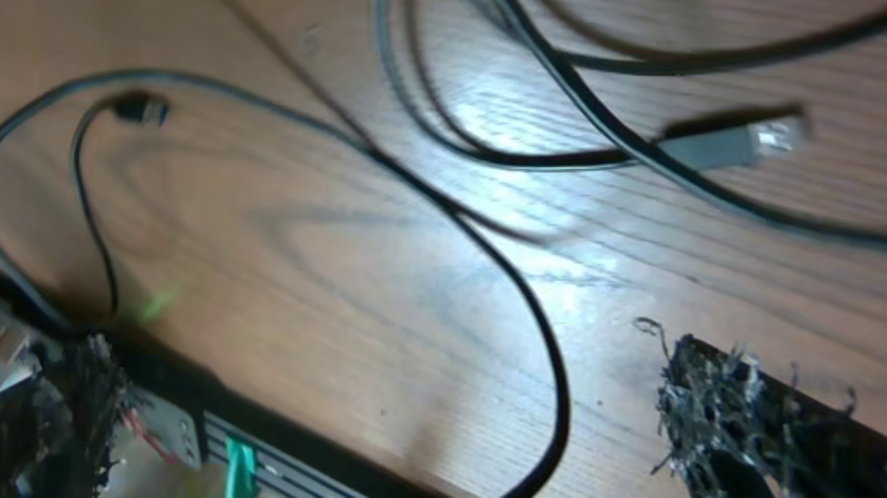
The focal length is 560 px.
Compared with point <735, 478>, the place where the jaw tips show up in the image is higher.
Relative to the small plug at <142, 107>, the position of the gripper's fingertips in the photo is lower.
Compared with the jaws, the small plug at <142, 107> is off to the left.
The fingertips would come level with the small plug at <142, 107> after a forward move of 22 centimetres.
